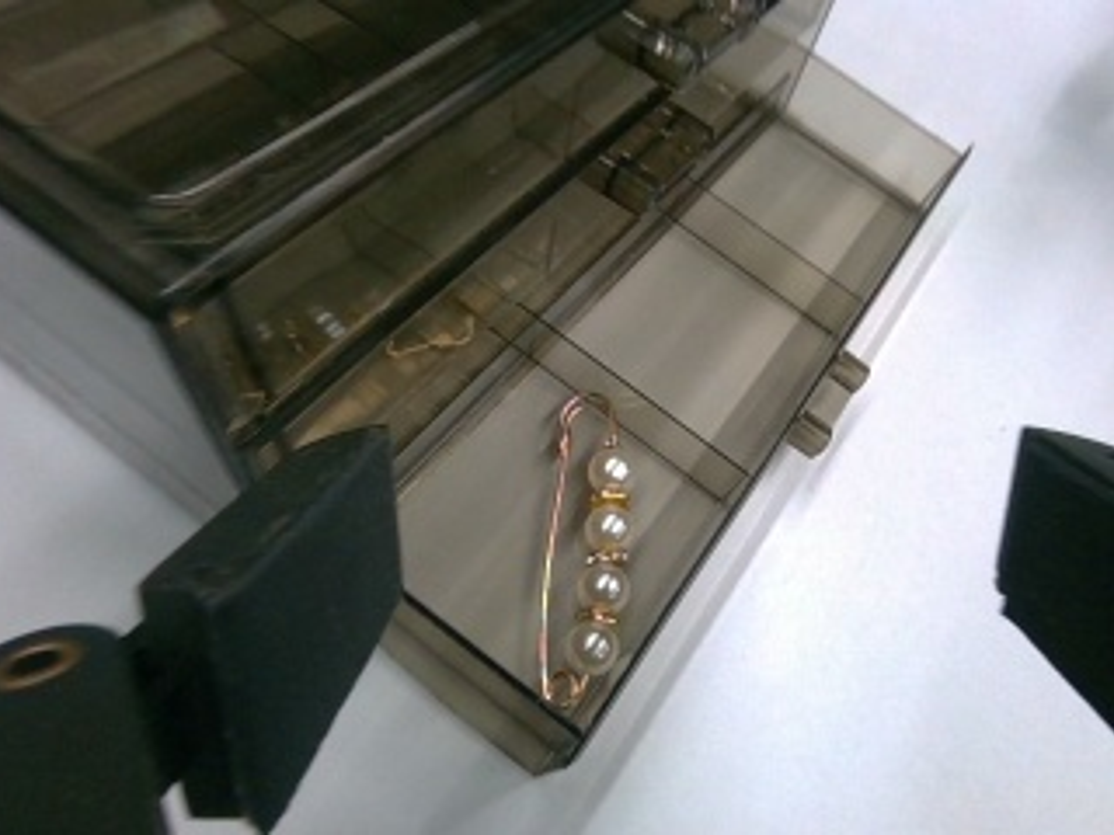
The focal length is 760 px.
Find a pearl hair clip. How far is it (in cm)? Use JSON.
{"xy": [590, 648], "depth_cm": 17.1}
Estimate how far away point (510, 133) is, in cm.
12.1
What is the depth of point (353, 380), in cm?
12.4
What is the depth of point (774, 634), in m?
0.187
